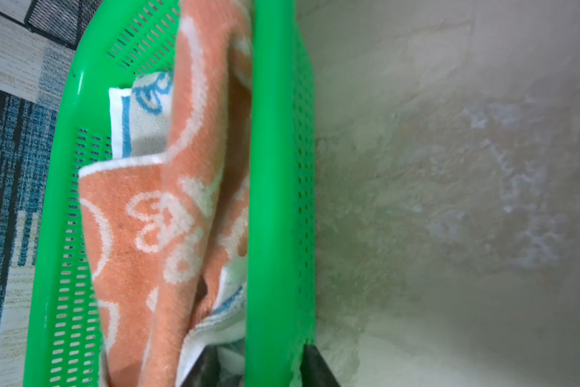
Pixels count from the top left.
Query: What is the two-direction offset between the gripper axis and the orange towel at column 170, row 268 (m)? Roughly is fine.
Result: Left: 0.03 m; up: 0.03 m
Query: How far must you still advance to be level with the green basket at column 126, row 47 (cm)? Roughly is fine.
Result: 19 cm
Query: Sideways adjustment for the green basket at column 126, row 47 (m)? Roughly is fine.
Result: Left: 0.11 m
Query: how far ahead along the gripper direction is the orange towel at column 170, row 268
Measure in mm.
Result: 19 mm
